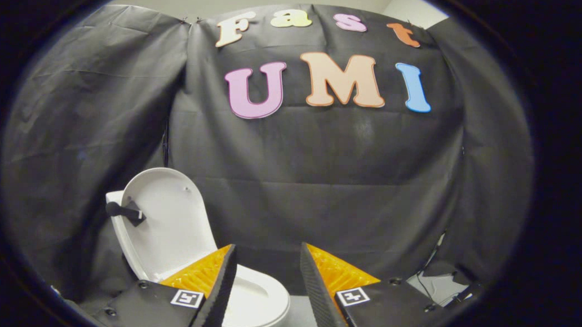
Report the depth value at pixel (419, 233). Use inches. Digits only.
26

Please report the distance between the lens and pixel (260, 95). Use inches. Digits only.
29

Could you estimate how far pixel (300, 201) is from the camera? Use inches. Digits only.
29

How far does the camera sit from pixel (308, 120)? Use inches. Digits only.
28

Tell me the distance between pixel (419, 233) and pixel (293, 224). Use inches. Digits only.
25

What's the distance from my viewpoint to pixel (186, 155)? Use inches. Digits only.
31

please estimate depth for pixel (411, 202)
Use inches. Digits only.
26

